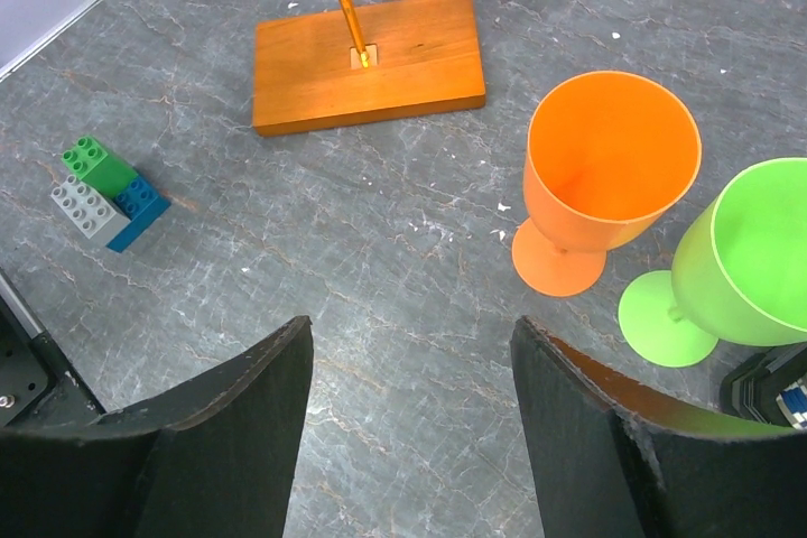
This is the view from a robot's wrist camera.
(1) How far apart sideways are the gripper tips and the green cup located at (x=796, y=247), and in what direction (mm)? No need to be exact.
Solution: The left/right gap between the gripper fingers and the green cup located at (x=796, y=247) measures 204 mm right.
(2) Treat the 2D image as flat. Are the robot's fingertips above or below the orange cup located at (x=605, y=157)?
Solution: In the 2D image, the robot's fingertips are below the orange cup located at (x=605, y=157).
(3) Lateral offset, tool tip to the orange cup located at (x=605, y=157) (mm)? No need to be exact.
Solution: The lateral shift required before the jaws line up with the orange cup located at (x=605, y=157) is 119 mm right.
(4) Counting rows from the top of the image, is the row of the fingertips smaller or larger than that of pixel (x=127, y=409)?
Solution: The row number is smaller for the fingertips.
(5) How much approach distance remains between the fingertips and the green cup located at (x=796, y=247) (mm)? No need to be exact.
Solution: To be level with the green cup located at (x=796, y=247), the gripper must still advance 90 mm.
